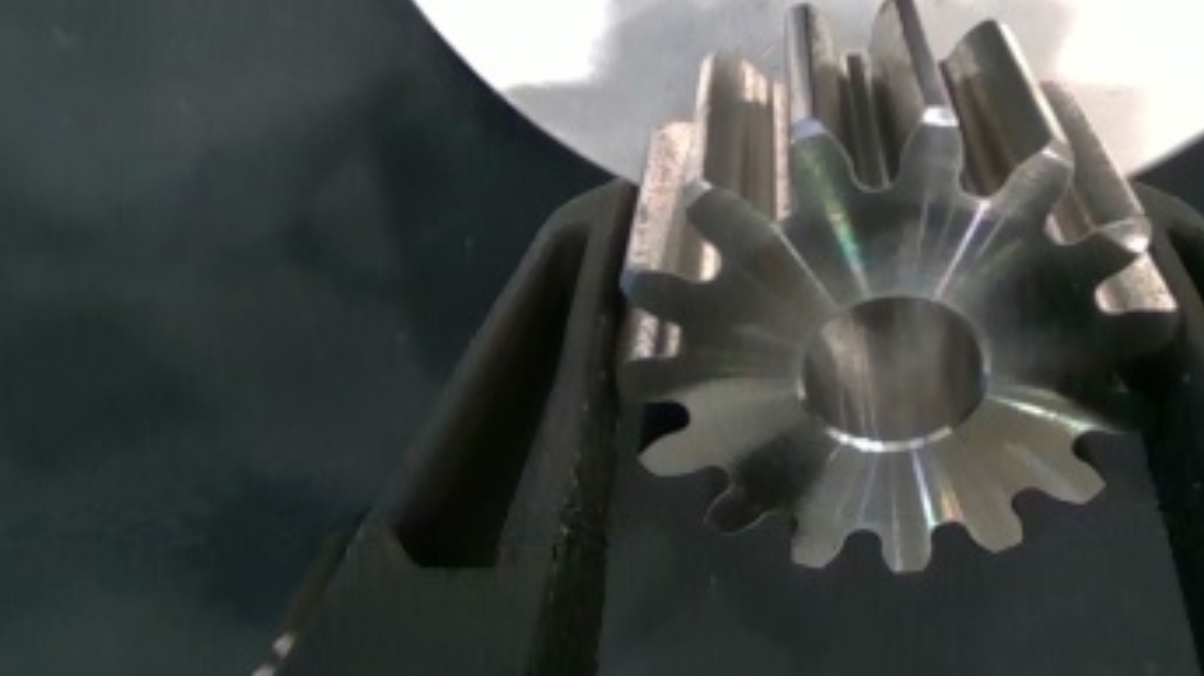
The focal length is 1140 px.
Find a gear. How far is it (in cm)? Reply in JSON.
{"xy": [897, 288], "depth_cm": 9.9}
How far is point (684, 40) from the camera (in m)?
0.144
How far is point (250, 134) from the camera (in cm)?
15.6
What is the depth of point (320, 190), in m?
0.160
